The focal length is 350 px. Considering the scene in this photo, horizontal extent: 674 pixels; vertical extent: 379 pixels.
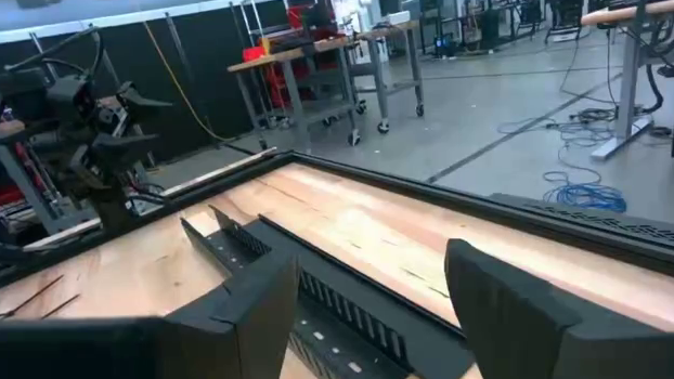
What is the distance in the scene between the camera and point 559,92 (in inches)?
124.27

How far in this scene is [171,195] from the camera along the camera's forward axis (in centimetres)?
71.8

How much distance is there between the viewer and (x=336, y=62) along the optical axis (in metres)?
3.46

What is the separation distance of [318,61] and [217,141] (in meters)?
1.50

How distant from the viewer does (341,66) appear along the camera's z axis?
10.794 ft

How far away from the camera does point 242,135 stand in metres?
4.19

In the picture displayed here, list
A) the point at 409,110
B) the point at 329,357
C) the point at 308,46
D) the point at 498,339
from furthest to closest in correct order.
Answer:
the point at 409,110, the point at 308,46, the point at 329,357, the point at 498,339

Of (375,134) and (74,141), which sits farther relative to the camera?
(375,134)

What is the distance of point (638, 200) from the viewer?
1599mm

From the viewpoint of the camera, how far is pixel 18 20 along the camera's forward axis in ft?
10.37

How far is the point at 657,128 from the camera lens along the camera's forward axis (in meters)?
2.15

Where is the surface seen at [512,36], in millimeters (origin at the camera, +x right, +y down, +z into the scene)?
(2607, -2285, 5194)

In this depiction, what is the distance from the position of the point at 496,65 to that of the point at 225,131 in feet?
11.45

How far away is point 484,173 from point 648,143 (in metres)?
0.94

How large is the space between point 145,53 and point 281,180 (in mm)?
3649

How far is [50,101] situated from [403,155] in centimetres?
235.5

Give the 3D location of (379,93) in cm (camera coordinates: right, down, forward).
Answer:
(40.7, -91.3, 335.0)

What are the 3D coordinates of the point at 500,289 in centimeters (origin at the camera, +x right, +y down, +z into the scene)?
(3.5, 2.2, 7.6)

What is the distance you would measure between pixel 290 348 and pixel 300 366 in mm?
21

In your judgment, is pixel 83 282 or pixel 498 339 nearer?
pixel 498 339

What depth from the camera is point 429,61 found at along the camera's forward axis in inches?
209.99

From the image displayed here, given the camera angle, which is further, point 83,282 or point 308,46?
point 308,46

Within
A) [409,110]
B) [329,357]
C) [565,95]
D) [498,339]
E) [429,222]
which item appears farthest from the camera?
[409,110]
